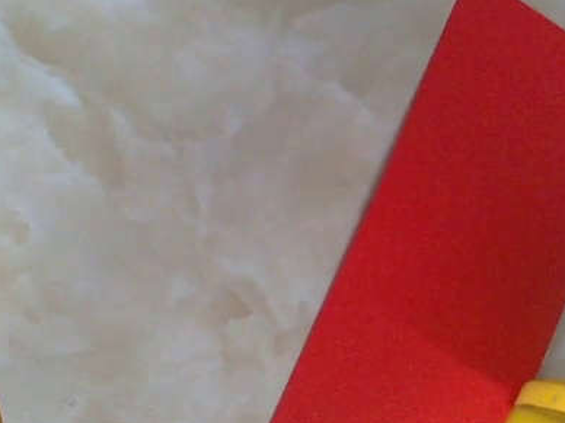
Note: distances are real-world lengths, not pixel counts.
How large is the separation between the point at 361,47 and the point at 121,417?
5.37 inches

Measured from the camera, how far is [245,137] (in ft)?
0.57

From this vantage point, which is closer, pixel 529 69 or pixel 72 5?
pixel 72 5

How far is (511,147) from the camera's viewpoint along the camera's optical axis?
21.4cm

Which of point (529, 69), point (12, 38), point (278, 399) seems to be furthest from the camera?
point (529, 69)

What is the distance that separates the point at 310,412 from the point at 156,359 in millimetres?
57

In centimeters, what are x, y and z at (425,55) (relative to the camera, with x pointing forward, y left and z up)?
(19.5, -4.9, 5.3)

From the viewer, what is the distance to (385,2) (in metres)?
0.19

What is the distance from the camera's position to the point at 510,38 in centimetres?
20.7

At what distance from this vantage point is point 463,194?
0.21 metres

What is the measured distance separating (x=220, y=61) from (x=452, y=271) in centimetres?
11.1

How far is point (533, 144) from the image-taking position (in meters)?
0.22

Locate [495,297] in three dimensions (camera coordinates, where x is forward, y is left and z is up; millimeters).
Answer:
(219, -81, -33)

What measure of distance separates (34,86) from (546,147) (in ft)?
0.60

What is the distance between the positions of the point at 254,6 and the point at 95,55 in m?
0.05

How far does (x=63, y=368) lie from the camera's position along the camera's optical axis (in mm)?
160

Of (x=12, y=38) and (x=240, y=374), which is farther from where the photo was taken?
(x=240, y=374)

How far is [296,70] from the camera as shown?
17.7cm

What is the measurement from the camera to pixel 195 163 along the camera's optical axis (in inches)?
6.62

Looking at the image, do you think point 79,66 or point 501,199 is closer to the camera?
point 79,66

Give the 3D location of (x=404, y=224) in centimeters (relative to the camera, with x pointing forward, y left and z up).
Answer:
(19.9, -4.2, -0.4)

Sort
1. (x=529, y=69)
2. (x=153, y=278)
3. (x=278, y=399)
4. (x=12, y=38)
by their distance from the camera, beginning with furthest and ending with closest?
(x=529, y=69), (x=278, y=399), (x=153, y=278), (x=12, y=38)

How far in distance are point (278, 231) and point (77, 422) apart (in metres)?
0.08
